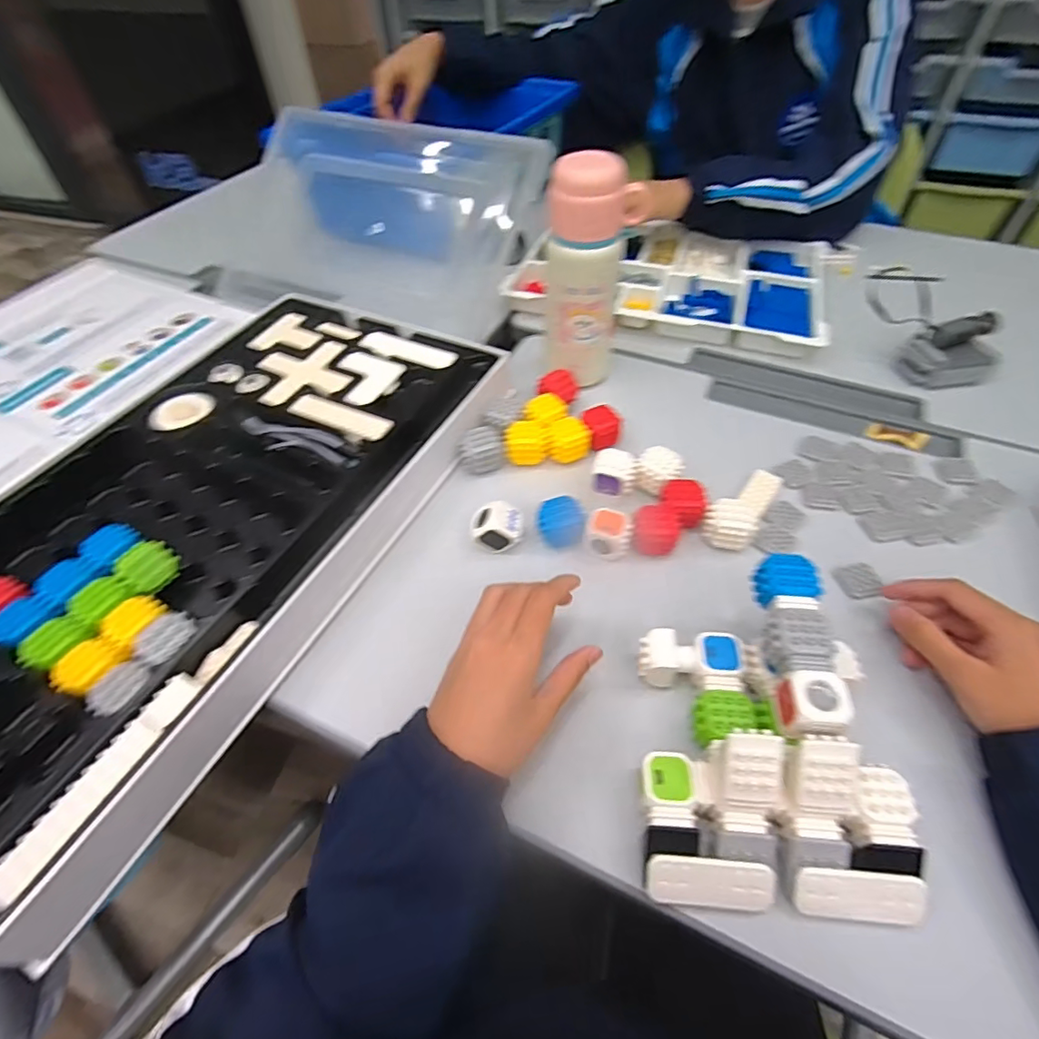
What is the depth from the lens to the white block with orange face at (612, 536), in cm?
45.4
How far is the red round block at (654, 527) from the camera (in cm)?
45.3
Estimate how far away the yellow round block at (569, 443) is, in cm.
52.7
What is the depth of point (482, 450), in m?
0.502
